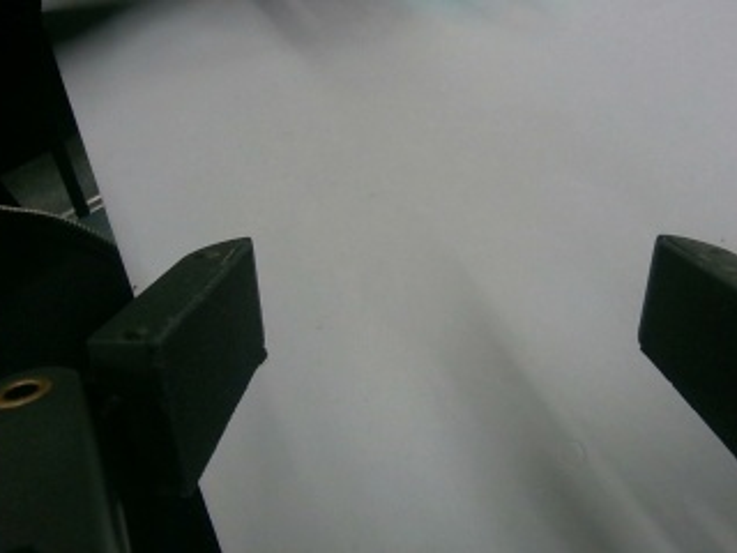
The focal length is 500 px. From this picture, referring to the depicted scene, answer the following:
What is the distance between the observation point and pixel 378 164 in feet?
0.71

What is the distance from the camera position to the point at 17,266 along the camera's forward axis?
230mm

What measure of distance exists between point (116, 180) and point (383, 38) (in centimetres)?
15.4

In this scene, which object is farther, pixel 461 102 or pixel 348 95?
pixel 348 95

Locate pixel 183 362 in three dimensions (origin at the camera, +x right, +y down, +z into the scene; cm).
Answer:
(-2.7, 1.2, 7.5)

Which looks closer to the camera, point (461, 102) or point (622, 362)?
point (622, 362)

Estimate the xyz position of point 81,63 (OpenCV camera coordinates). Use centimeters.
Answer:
(-17.8, -13.3, 32.9)

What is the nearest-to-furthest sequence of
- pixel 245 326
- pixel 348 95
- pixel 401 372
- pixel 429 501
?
pixel 245 326 → pixel 429 501 → pixel 401 372 → pixel 348 95

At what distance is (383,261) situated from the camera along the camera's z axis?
189 millimetres

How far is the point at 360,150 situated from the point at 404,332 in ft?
0.31

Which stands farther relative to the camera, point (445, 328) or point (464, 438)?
point (445, 328)

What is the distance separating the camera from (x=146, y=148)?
0.873 ft

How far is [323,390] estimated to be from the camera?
16.8 centimetres

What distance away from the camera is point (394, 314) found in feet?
0.58

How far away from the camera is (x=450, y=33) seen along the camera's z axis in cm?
25.3

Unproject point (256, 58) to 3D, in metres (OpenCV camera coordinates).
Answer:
(-0.061, -0.121, 0.285)

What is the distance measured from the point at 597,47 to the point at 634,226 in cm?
10.4

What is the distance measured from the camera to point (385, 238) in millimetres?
195

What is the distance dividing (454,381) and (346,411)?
36 millimetres

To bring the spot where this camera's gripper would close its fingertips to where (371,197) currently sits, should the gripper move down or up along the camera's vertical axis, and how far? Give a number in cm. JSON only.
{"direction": "up", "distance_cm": 3.9}

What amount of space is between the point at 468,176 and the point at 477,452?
0.355 feet

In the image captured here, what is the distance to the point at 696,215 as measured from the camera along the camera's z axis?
0.537 feet

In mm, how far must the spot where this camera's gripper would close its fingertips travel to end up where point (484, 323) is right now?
58

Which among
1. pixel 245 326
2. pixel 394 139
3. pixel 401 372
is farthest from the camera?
pixel 394 139

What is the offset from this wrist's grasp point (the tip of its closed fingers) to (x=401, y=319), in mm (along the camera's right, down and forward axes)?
(-8, 8, 63)

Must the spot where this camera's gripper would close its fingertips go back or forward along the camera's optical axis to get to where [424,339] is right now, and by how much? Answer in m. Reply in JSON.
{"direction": "forward", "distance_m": 0.057}

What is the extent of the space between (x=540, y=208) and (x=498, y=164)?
28 millimetres
